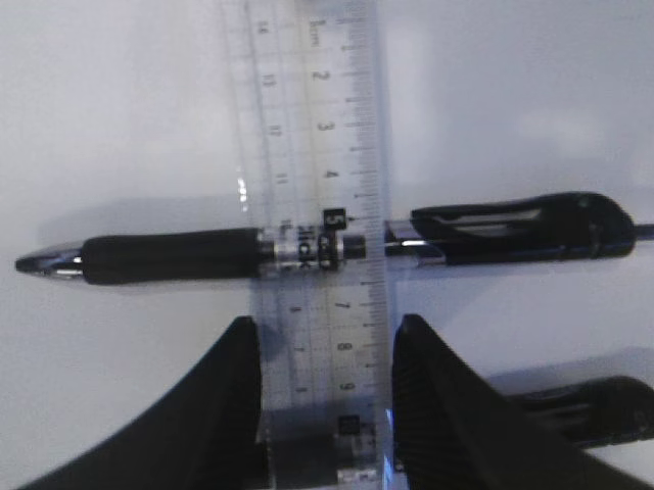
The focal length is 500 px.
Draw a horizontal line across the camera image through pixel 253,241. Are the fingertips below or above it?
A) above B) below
B)
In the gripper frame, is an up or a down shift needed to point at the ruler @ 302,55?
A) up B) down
A)
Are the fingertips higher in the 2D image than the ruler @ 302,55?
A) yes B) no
B)
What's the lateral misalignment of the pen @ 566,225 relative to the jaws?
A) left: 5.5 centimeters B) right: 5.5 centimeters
B)
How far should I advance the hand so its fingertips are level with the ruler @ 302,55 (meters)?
0.014 meters.
